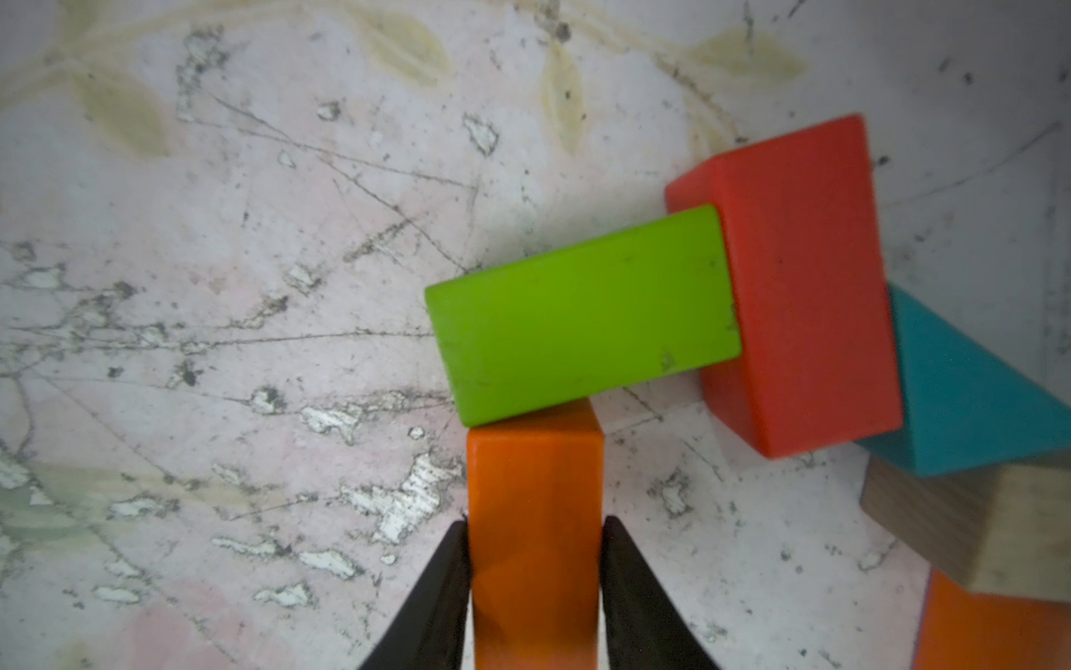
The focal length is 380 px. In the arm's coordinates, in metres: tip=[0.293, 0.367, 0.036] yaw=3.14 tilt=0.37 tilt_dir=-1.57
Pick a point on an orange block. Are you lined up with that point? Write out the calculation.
Orange block: at (534, 475)
Spot straight below the gripper: (532, 544)
Offset right in the picture ≈ 0.001 m
Offset up in the picture ≈ 0.023 m
Picture right, in the arm's axes = (cos(yaw), sin(yaw)) = (cos(3.14), sin(3.14)) = (-1.000, 0.002)
Picture up, in the arm's axes = (-sin(yaw), cos(yaw)) = (-0.002, -1.000)
Move = offset right * picture right + offset up * picture up = 0.001 * (-1.000, 0.002) + 0.023 * (-0.002, -1.000) = (-0.001, -0.023) m
Target = tip + move = (0.293, 0.367) + (-0.001, -0.023) = (0.292, 0.344) m
Length of the move = sqrt((-0.001)^2 + (-0.023)^2) = 0.023 m
Lined up (within 0.02 m)? 0.023 >= 0.02, so no
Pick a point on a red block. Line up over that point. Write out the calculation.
Red block: at (805, 279)
Spot straight below the gripper: (532, 544)
Offset right in the picture ≈ 0.053 m
Offset up in the picture ≈ 0.062 m
Picture right, in the arm's axes = (cos(yaw), sin(yaw)) = (cos(3.14), sin(3.14)) = (-1.000, 0.002)
Picture up, in the arm's axes = (-sin(yaw), cos(yaw)) = (-0.002, -1.000)
Move = offset right * picture right + offset up * picture up = 0.053 * (-1.000, 0.002) + 0.062 * (-0.002, -1.000) = (-0.053, -0.062) m
Target = tip + move = (0.293, 0.367) + (-0.053, -0.062) = (0.240, 0.305) m
Length of the move = sqrt((-0.053)^2 + (-0.062)^2) = 0.082 m
Already lined up (within 0.02 m)? 0.082 >= 0.02, so no
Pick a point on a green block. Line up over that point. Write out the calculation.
Green block: at (578, 312)
Spot straight below the gripper: (532, 544)
Offset right in the picture ≈ 0.009 m
Offset up in the picture ≈ 0.056 m
Picture right, in the arm's axes = (cos(yaw), sin(yaw)) = (cos(3.14), sin(3.14)) = (-1.000, 0.002)
Picture up, in the arm's axes = (-sin(yaw), cos(yaw)) = (-0.002, -1.000)
Move = offset right * picture right + offset up * picture up = 0.009 * (-1.000, 0.002) + 0.056 * (-0.002, -1.000) = (-0.009, -0.056) m
Target = tip + move = (0.293, 0.367) + (-0.009, -0.056) = (0.284, 0.311) m
Length of the move = sqrt((-0.009)^2 + (-0.056)^2) = 0.057 m
Already lined up (within 0.02 m)? 0.057 >= 0.02, so no
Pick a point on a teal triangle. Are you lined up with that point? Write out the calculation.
Teal triangle: at (974, 399)
Spot straight below the gripper: (532, 544)
Offset right in the picture ≈ 0.090 m
Offset up in the picture ≈ 0.040 m
Picture right, in the arm's axes = (cos(yaw), sin(yaw)) = (cos(3.14), sin(3.14)) = (-1.000, 0.002)
Picture up, in the arm's axes = (-sin(yaw), cos(yaw)) = (-0.002, -1.000)
Move = offset right * picture right + offset up * picture up = 0.090 * (-1.000, 0.002) + 0.040 * (-0.002, -1.000) = (-0.090, -0.040) m
Target = tip + move = (0.293, 0.367) + (-0.090, -0.040) = (0.203, 0.327) m
Length of the move = sqrt((-0.090)^2 + (-0.040)^2) = 0.098 m
Lined up (within 0.02 m)? 0.098 >= 0.02, so no
